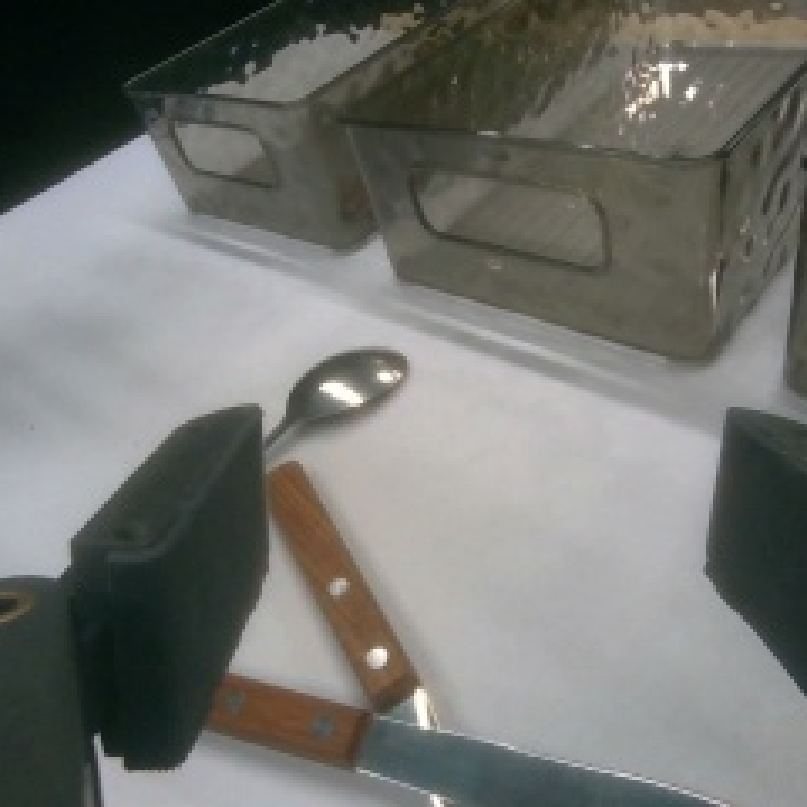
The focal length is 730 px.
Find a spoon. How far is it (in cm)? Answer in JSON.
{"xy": [358, 378], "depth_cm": 28.7}
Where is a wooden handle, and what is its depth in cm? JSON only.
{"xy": [341, 593], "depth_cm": 20.3}
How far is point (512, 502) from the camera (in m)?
0.227
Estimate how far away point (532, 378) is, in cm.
26.5
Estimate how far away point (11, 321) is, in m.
0.398
